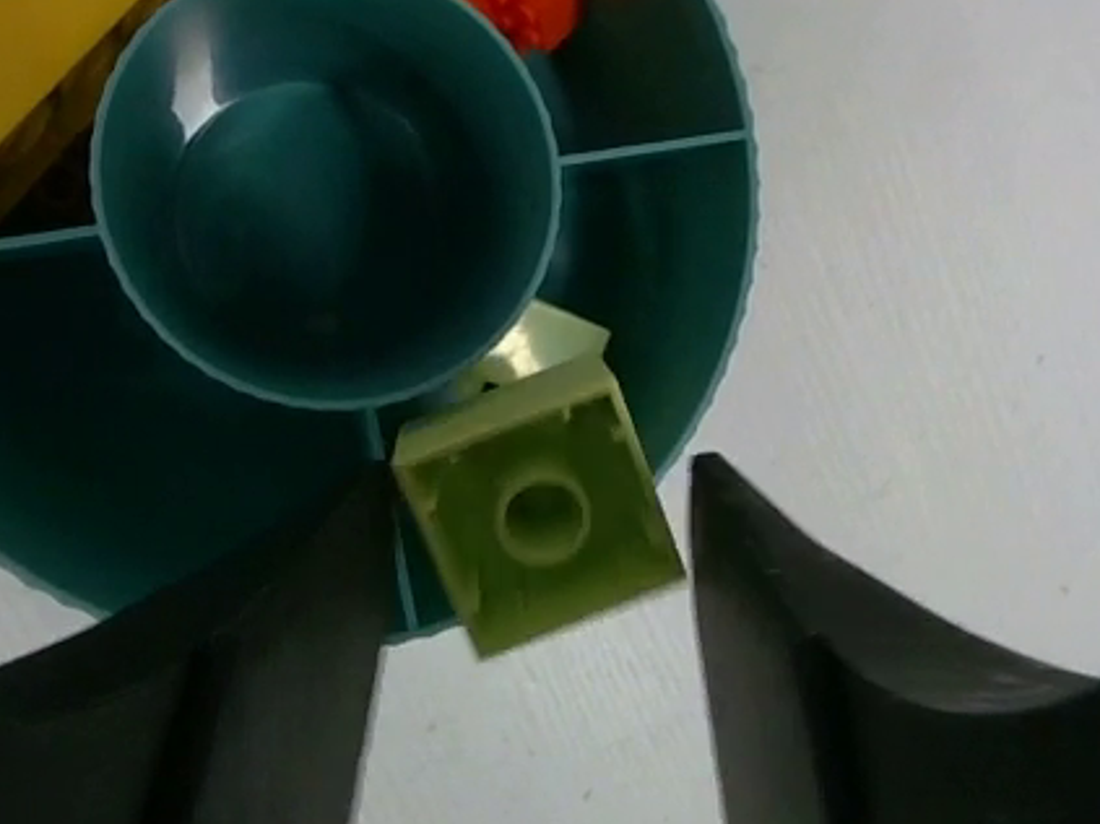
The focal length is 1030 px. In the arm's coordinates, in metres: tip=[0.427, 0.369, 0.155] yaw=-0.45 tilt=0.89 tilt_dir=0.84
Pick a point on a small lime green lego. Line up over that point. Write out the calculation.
Small lime green lego: at (523, 482)
Where the gripper would land: (541, 480)
Error right in the image: about -0.005 m
Error up in the image: about 0.002 m
Image right, in the arm's axes = (cos(yaw), sin(yaw)) = (cos(-0.45), sin(-0.45)) = (0.900, -0.435)
Image up, in the arm's axes = (-sin(yaw), cos(yaw)) = (0.435, 0.900)
Move = error right * image right + error up * image up = -0.005 * (0.900, -0.435) + 0.002 * (0.435, 0.900) = (-0.004, 0.004) m
Goal = tip + move = (0.427, 0.369) + (-0.004, 0.004) = (0.423, 0.373) m
Length of the move = sqrt((-0.004)^2 + 0.004^2) = 0.006 m
Lined up already (within 0.02 m)? 0.006 < 0.02, so yes
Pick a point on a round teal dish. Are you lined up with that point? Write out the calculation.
Round teal dish: at (79, 443)
Where the gripper would land: (541, 480)
Error right in the image: about -0.070 m
Error up in the image: about 0.001 m
Image right, in the arm's axes = (cos(yaw), sin(yaw)) = (cos(-0.45), sin(-0.45)) = (0.900, -0.435)
Image up, in the arm's axes = (-sin(yaw), cos(yaw)) = (0.435, 0.900)
Move = error right * image right + error up * image up = -0.070 * (0.900, -0.435) + 0.001 * (0.435, 0.900) = (-0.063, 0.031) m
Goal = tip + move = (0.427, 0.369) + (-0.063, 0.031) = (0.364, 0.400) m
Length of the move = sqrt((-0.063)^2 + 0.031^2) = 0.070 m
Lined up (within 0.02 m)? 0.070 >= 0.02, so no
